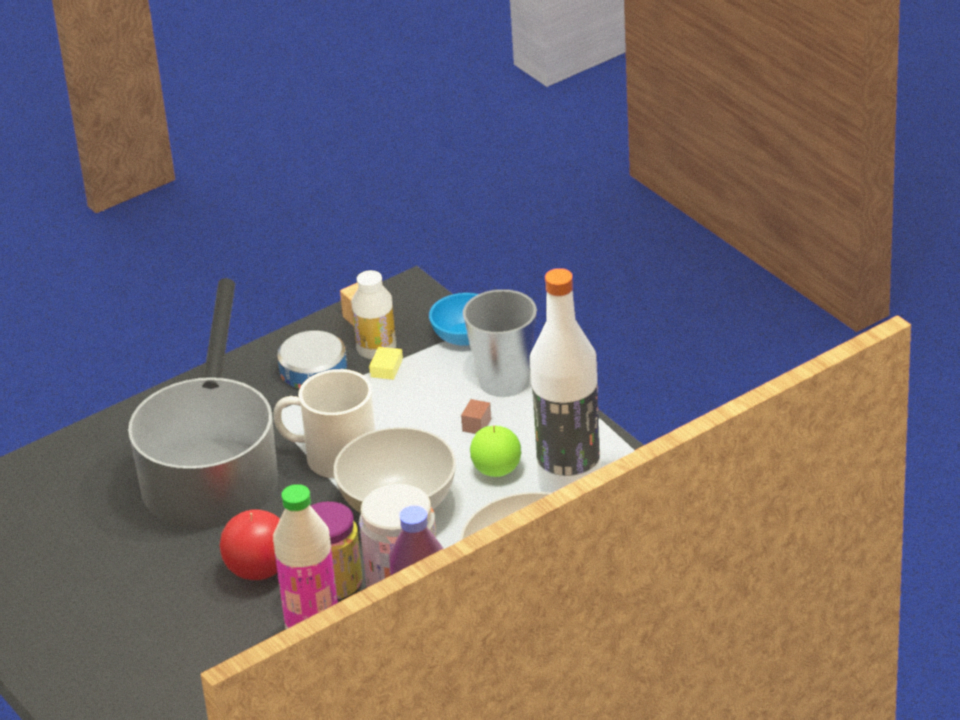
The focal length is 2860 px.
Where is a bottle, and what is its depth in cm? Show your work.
Pixel: (564, 392)
Opposite edges: (532, 382), (596, 378)
Size in the image = √((596 - 532)² + (382 - 378)²) = 64 px
True size ≈ 7.4 cm
Depth = focal length × true size / size in the image = 2860 × 7.4 / 64 = 330.7 cm
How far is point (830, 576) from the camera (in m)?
3.03
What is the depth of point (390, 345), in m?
3.62
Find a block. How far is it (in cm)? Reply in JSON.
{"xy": [386, 363], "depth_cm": 358.1}
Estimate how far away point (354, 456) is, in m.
3.40
